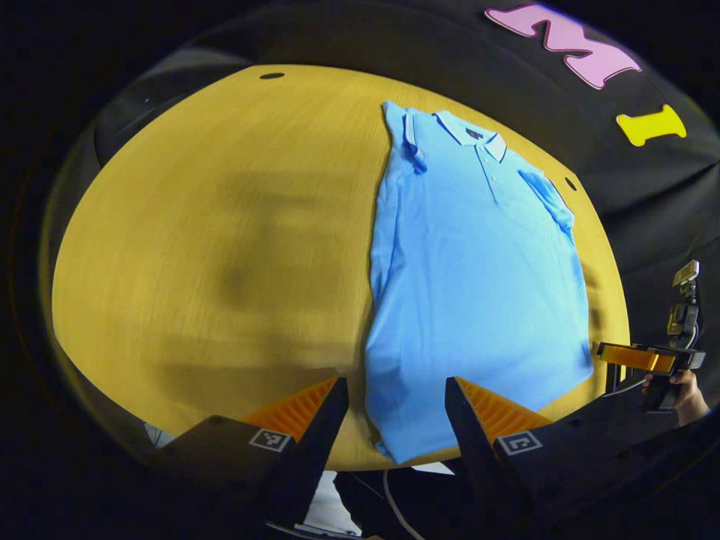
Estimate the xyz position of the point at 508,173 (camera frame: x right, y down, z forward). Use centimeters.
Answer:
(24.5, -19.2, 32.2)

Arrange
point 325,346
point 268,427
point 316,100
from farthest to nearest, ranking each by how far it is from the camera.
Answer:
point 316,100, point 325,346, point 268,427

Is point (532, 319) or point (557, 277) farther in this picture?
point (557, 277)

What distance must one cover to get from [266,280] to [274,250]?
0.03 m

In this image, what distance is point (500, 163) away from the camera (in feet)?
1.08

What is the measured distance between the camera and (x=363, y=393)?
5.79 inches

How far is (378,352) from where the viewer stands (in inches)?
6.19

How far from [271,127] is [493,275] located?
32.7cm

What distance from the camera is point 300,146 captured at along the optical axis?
229 millimetres

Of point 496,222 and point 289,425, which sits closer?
point 289,425

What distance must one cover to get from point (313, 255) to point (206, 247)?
0.290 ft

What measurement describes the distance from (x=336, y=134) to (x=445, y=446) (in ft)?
1.25

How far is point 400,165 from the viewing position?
0.23m

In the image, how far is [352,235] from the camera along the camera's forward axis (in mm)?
194

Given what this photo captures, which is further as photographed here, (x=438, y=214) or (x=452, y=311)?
(x=438, y=214)

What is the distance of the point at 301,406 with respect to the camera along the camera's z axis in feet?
0.33

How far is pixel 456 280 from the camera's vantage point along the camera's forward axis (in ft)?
0.66

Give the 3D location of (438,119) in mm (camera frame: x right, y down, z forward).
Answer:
(126, -310, 336)

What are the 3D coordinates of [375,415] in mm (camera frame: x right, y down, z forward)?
(6, 113, 137)

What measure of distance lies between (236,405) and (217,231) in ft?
0.48

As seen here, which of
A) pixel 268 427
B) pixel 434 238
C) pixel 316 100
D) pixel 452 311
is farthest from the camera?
pixel 316 100

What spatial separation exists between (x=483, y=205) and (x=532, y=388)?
252 mm

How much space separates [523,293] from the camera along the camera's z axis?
218 mm
